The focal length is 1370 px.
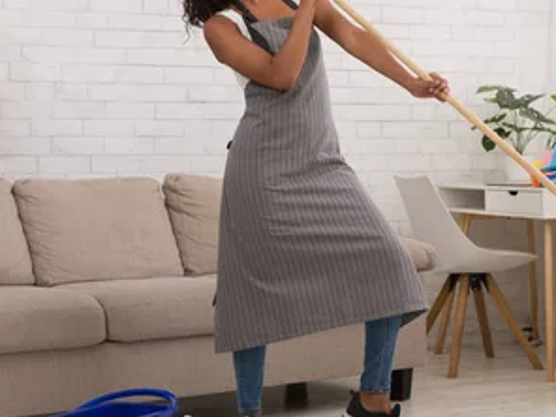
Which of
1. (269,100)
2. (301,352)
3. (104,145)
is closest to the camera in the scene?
(269,100)

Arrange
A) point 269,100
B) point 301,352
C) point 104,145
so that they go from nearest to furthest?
point 269,100 < point 301,352 < point 104,145

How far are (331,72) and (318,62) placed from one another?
206 centimetres

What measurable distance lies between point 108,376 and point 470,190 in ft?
7.20

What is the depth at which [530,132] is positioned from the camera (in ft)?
19.5

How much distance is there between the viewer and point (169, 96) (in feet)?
17.8

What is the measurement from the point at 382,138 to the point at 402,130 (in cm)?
11

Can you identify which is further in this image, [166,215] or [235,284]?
[166,215]

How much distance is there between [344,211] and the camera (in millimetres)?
3641

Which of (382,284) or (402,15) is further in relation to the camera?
(402,15)

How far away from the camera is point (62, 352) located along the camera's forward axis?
3987mm

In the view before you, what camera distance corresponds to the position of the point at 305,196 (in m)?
3.61

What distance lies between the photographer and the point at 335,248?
3.62 meters

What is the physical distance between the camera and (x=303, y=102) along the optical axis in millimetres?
3613

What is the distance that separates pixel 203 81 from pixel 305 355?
148 cm

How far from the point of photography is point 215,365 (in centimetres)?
424

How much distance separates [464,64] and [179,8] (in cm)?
134

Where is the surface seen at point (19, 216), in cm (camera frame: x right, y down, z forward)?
(-88, 3, 467)

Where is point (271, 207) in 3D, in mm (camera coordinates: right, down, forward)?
(-17, -3, 3597)

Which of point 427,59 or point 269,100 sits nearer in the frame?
point 269,100

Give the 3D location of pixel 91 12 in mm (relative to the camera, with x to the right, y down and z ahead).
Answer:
(-724, -761, 5290)

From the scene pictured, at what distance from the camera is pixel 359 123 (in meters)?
5.76

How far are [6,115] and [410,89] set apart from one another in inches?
77.7
